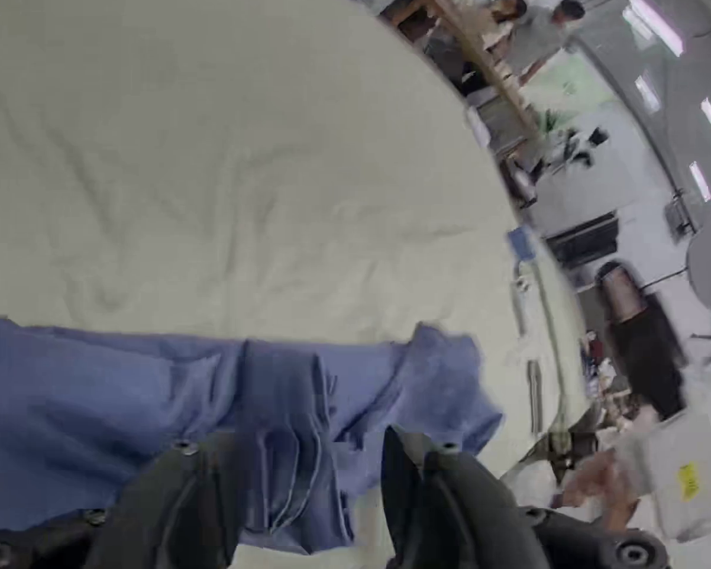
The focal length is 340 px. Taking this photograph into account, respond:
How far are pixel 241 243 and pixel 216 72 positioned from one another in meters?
0.179

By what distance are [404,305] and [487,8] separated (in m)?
2.465

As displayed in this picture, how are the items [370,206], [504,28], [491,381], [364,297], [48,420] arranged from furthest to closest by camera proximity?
[504,28] → [491,381] → [370,206] → [364,297] → [48,420]

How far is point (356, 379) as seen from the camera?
9.58 inches

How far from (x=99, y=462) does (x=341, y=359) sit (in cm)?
16.9

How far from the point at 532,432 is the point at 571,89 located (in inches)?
210.54

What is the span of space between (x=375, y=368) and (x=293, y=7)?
1.843 feet

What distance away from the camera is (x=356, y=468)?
0.224m

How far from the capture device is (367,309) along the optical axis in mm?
314

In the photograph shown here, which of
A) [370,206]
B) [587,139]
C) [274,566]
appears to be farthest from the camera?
[587,139]

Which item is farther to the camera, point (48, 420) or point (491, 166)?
point (491, 166)

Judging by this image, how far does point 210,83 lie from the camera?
0.248m

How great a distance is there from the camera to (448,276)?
1.563ft

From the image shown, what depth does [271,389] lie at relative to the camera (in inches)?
6.81

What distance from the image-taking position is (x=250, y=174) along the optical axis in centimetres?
25.4

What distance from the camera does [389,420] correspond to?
0.838 feet

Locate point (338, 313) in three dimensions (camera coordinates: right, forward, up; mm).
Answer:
(-14, 284, -25)

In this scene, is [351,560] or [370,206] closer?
[351,560]

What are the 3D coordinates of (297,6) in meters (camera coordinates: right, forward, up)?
(-0.082, 0.440, 0.475)

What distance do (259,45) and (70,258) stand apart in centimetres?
33.0

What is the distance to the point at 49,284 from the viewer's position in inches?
4.99

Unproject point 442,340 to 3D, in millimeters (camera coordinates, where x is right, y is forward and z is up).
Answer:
(83, 311, -52)
